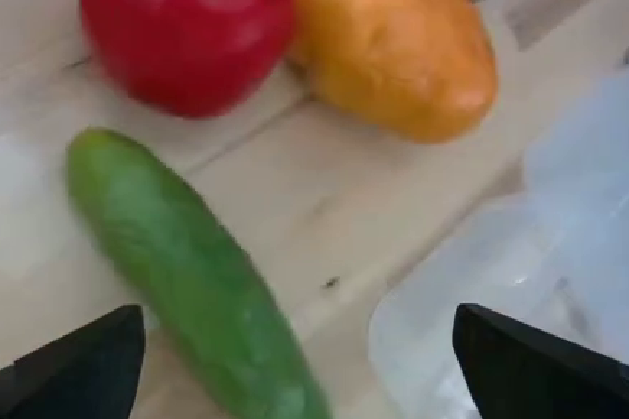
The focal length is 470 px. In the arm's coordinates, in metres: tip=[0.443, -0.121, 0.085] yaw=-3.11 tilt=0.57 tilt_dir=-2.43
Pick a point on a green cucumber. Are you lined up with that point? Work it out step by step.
Green cucumber: at (202, 292)
Spot straight below the gripper: (220, 306)
Offset right in the image ≈ -0.006 m
Offset up in the image ≈ 0.004 m
Image right, in the arm's axes = (cos(yaw), sin(yaw)) = (cos(-3.11), sin(-3.11)) = (-1.000, -0.032)
Image up, in the arm's axes = (-sin(yaw), cos(yaw)) = (0.032, -1.000)
Move = offset right × image right + offset up × image up = -0.006 × (-1.000, -0.032) + 0.004 × (0.032, -1.000) = (0.006, -0.004) m
Target = tip + move = (0.443, -0.121) + (0.006, -0.004) = (0.449, -0.125) m
Distance to move = √(0.006² + (-0.004)²) = 0.007 m
Lined up (within 0.02 m)? 0.007 < 0.02, so yes
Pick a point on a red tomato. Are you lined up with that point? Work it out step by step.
Red tomato: at (183, 39)
Spot straight below the gripper: (220, 306)
Offset right in the image ≈ -0.018 m
Offset up in the image ≈ 0.078 m
Image right, in the arm's axes = (cos(yaw), sin(yaw)) = (cos(-3.11), sin(-3.11)) = (-1.000, -0.032)
Image up, in the arm's axes = (-sin(yaw), cos(yaw)) = (0.032, -1.000)
Move = offset right × image right + offset up × image up = -0.018 × (-1.000, -0.032) + 0.078 × (0.032, -1.000) = (0.020, -0.077) m
Target = tip + move = (0.443, -0.121) + (0.020, -0.077) = (0.463, -0.198) m
Distance to move = √(0.020² + (-0.077)²) = 0.080 m
Lined up (within 0.02 m)? 0.080 ≥ 0.02, so no
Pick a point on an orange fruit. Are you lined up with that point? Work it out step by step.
Orange fruit: at (397, 55)
Spot straight below the gripper: (220, 306)
Offset right in the image ≈ 0.063 m
Offset up in the image ≈ 0.088 m
Image right, in the arm's axes = (cos(yaw), sin(yaw)) = (cos(-3.11), sin(-3.11)) = (-1.000, -0.032)
Image up, in the arm's axes = (-sin(yaw), cos(yaw)) = (0.032, -1.000)
Move = offset right × image right + offset up × image up = 0.063 × (-1.000, -0.032) + 0.088 × (0.032, -1.000) = (-0.060, -0.090) m
Target = tip + move = (0.443, -0.121) + (-0.060, -0.090) = (0.383, -0.211) m
Distance to move = √((-0.060)² + (-0.090)²) = 0.108 m
Lined up (within 0.02 m)? 0.108 ≥ 0.02, so no
